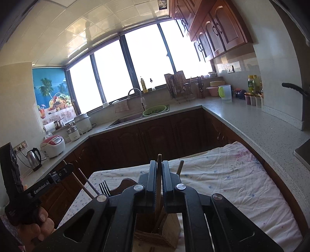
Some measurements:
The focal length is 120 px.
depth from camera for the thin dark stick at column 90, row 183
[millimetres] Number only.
203
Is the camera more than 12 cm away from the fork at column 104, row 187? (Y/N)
Y
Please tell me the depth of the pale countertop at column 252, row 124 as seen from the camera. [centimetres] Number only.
46.5
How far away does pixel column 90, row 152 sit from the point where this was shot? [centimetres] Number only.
135.0
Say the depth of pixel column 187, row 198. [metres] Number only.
0.064
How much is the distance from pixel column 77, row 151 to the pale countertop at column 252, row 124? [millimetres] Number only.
1575
